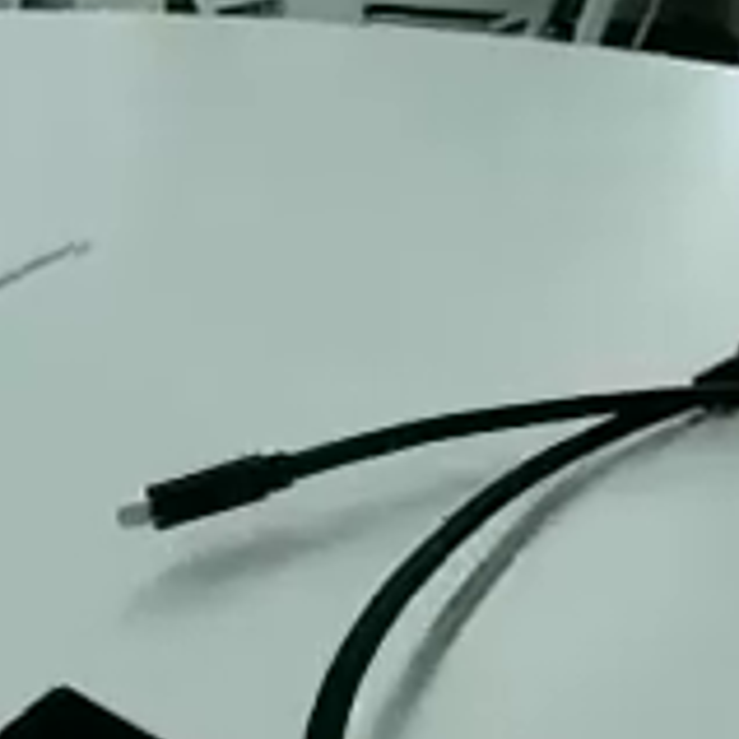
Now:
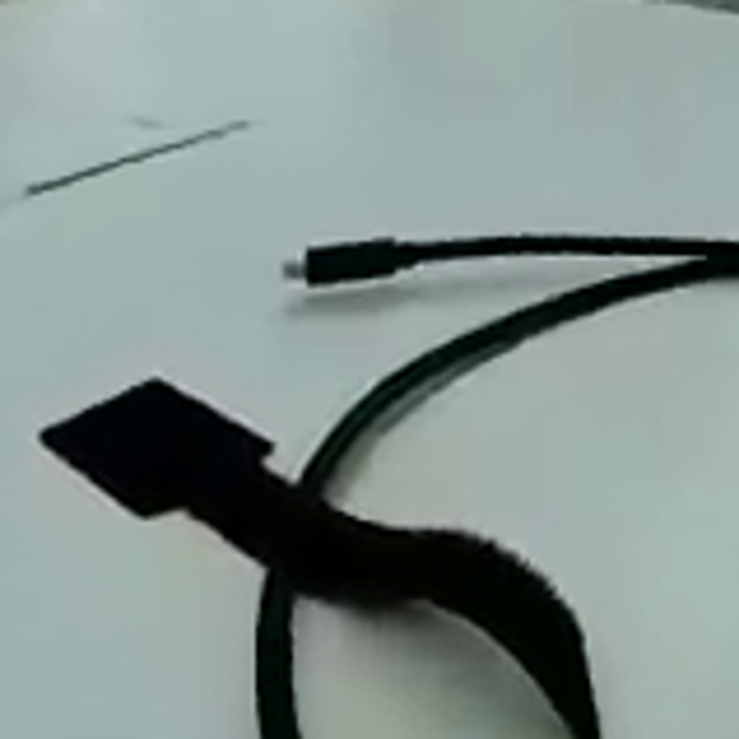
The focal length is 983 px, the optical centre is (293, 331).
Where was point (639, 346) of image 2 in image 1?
[624, 555]
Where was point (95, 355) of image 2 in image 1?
out of view
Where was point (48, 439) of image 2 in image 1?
out of view
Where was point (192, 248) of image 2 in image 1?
[53, 449]
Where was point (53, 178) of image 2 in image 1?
out of view
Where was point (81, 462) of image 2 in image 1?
out of view
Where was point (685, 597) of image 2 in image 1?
out of view
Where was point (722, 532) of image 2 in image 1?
out of view
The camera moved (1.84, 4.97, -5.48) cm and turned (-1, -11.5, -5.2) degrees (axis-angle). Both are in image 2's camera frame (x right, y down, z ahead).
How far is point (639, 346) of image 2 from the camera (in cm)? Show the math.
In image 1: (624, 555)
Lens distortion: too large to triangulate
Depth ≈ 23.9 cm
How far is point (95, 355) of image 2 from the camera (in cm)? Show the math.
In image 1: out of view, so can't triangulate
Depth ≈ 25.6 cm
